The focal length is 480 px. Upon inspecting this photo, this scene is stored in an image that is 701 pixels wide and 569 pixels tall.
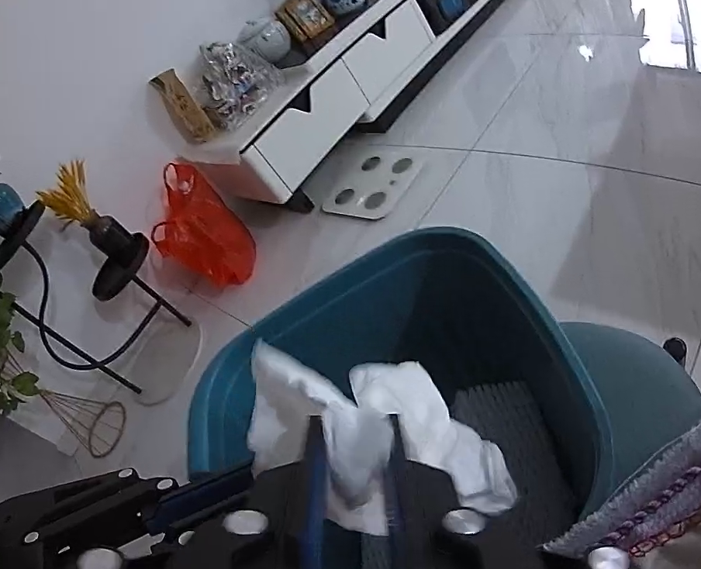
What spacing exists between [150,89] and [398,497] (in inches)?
61.84

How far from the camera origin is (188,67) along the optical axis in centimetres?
141.5

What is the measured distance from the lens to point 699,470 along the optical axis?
2.95 inches

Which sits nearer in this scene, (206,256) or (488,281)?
(488,281)

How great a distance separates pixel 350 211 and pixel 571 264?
69.8 cm

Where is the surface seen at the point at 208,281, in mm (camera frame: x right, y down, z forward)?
(-481, -12, 1568)

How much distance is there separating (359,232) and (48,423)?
120.9cm

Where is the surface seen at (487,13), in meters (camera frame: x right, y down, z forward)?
(0.620, -1.241, 1.860)

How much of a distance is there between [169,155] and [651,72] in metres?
1.576

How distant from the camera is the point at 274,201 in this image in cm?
146.3

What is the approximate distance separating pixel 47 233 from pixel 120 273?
0.267m

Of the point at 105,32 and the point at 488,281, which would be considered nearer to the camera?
the point at 488,281

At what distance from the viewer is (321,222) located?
4.816 ft

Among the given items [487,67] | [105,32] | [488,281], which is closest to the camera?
[488,281]

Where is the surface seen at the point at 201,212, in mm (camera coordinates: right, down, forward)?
(-462, -228, 1423)

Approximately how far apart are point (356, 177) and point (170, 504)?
4.757ft

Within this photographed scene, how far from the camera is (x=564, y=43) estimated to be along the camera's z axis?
4.849ft

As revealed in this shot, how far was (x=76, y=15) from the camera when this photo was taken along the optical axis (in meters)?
1.116

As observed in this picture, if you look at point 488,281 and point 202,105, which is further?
point 202,105

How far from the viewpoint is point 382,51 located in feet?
5.016

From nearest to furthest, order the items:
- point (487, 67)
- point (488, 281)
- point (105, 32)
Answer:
point (488, 281) → point (105, 32) → point (487, 67)

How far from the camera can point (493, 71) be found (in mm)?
1563

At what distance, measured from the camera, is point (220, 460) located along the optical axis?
0.244 m
